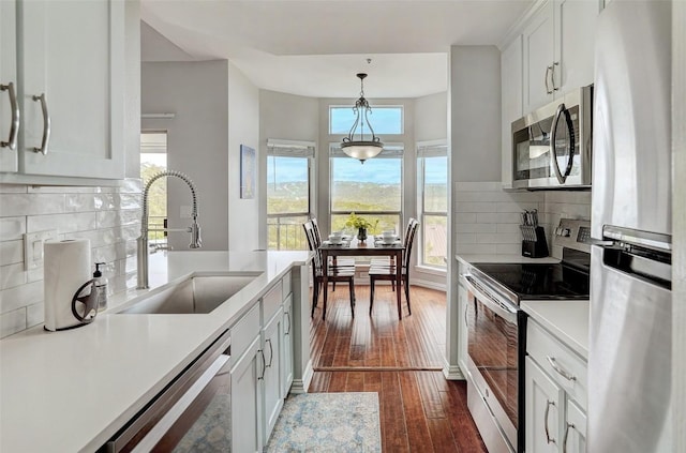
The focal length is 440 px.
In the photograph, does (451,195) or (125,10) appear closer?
(125,10)

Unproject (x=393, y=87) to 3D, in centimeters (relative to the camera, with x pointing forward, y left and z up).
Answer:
(576, -67, 183)

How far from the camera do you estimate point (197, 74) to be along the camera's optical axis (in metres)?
4.37

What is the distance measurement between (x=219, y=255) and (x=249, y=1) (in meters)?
1.64

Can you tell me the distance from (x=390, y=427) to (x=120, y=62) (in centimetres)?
226

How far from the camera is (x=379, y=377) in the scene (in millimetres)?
3242

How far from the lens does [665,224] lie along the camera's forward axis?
28.2 inches

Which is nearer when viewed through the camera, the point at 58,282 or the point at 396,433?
the point at 58,282

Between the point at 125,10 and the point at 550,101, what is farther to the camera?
the point at 550,101

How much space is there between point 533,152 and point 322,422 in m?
1.97

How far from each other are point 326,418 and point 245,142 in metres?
3.41

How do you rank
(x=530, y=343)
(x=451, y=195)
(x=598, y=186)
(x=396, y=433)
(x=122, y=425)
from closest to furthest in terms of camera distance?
(x=122, y=425)
(x=598, y=186)
(x=530, y=343)
(x=396, y=433)
(x=451, y=195)

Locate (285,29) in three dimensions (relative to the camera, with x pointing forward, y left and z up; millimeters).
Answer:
(2945, 384, 1321)

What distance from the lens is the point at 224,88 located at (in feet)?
14.4

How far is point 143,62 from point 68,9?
3.66 metres

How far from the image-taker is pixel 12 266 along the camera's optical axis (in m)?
1.29

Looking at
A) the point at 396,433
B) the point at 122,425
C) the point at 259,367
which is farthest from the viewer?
the point at 396,433

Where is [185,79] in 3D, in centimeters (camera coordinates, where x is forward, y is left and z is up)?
(439, 157, 147)

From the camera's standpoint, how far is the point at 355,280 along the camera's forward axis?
6.70 meters

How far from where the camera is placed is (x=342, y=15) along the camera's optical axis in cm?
270

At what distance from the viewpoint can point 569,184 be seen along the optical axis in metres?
1.96

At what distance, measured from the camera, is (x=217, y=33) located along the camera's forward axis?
3.12 m

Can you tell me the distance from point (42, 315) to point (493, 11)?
2.75 meters
